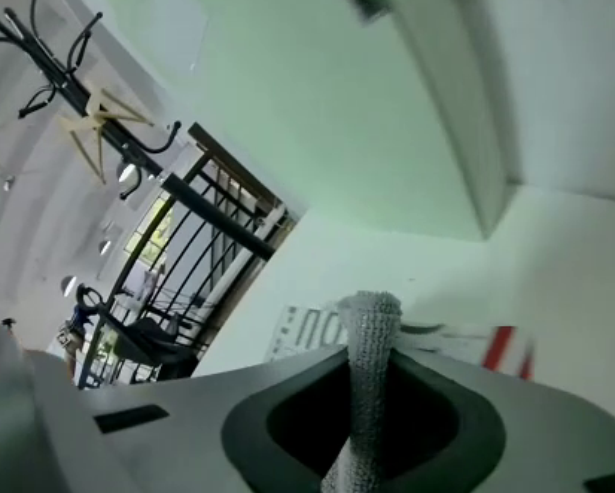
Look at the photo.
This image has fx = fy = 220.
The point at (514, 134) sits 9.4 cm from the camera.
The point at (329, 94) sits 9.4 cm from the camera.
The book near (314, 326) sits 15.4 cm from the camera.
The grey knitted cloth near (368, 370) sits 8.5 cm from the camera.
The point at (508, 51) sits 6.0 cm from the camera.
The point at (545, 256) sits 8.6 cm from the camera.
